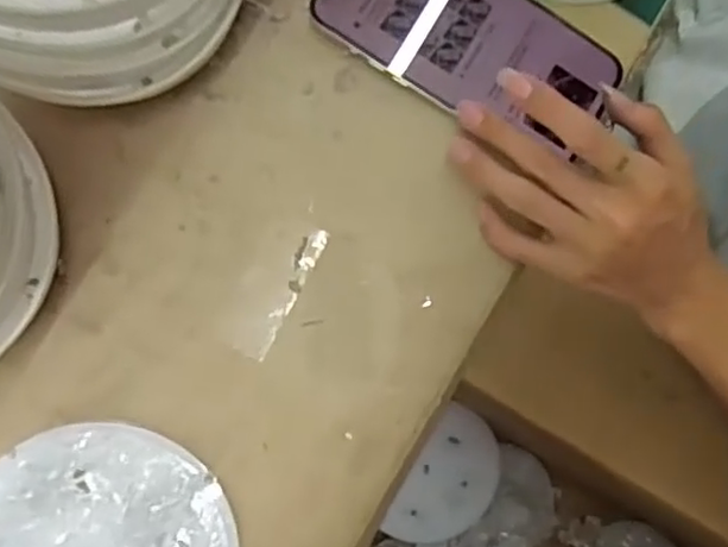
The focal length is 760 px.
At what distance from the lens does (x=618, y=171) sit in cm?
35.0

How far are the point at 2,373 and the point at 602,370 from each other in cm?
40.0

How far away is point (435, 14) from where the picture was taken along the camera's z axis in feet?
1.306

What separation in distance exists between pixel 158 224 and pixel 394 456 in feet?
0.546

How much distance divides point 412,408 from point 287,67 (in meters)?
0.187

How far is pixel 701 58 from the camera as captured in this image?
561 mm

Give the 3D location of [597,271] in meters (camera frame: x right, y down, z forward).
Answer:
(0.118, -0.001, 0.375)

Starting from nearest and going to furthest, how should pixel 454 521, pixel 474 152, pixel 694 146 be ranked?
pixel 474 152 < pixel 694 146 < pixel 454 521

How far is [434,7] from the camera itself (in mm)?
398

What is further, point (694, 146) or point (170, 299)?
point (694, 146)

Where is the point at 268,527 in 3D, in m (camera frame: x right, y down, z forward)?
(-0.047, 0.128, 0.384)

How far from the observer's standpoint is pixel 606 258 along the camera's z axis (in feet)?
1.215

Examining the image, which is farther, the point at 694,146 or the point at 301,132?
the point at 694,146

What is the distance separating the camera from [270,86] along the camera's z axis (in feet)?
1.327

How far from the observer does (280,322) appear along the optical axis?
0.398m

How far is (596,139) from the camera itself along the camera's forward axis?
0.348 metres

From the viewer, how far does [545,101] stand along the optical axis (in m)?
0.347

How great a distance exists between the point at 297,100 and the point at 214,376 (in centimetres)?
14.7

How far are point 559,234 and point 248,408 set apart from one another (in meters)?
0.179

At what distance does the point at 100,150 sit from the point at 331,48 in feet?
0.410

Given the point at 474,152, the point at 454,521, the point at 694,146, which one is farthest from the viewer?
the point at 454,521

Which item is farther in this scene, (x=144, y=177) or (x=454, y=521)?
(x=454, y=521)

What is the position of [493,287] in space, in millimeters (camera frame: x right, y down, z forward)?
(69, 7, 396)
